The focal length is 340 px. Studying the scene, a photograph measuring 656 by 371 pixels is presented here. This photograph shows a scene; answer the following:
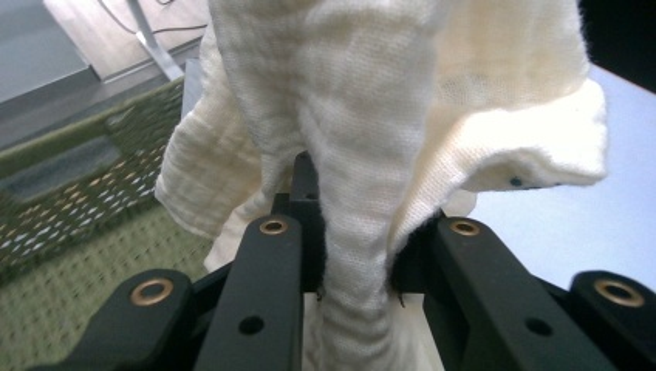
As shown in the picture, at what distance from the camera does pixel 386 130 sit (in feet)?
0.234

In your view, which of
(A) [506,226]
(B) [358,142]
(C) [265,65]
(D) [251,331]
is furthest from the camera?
(A) [506,226]

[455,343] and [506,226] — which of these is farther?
[506,226]

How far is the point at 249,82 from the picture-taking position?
102 mm

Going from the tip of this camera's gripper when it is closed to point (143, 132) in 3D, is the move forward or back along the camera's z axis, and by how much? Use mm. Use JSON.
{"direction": "forward", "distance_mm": 173}

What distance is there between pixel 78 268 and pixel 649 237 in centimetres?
53.6

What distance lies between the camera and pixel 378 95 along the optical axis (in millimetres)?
69

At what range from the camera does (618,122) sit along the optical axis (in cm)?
40.9

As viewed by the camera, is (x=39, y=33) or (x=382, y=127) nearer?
(x=382, y=127)

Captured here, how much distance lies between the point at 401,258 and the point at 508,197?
1.027 ft

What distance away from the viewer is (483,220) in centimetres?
33.2

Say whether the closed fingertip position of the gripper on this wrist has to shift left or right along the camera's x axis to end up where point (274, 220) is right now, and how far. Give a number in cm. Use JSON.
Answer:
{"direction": "left", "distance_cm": 2.3}

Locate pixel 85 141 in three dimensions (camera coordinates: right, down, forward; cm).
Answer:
(-18.7, -3.4, 25.9)

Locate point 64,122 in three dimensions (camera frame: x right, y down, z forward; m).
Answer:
(-1.014, -0.240, 1.284)

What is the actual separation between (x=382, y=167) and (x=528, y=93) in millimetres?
49

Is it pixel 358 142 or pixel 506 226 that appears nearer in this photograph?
pixel 358 142

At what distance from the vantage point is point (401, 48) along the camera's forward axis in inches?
2.61

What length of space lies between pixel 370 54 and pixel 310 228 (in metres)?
0.043

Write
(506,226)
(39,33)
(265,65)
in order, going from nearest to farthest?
(265,65) < (506,226) < (39,33)

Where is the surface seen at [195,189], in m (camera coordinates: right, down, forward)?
(-0.056, 0.002, 0.143)

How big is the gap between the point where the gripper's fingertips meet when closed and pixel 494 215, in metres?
0.275

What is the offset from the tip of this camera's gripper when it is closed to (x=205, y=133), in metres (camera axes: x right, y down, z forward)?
(-0.055, -0.025, 0.011)

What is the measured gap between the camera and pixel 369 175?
74mm

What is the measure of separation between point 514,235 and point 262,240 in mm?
321

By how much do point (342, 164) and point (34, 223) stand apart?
0.325 meters

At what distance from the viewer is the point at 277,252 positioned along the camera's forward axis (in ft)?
0.225

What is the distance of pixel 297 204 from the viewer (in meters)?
0.084
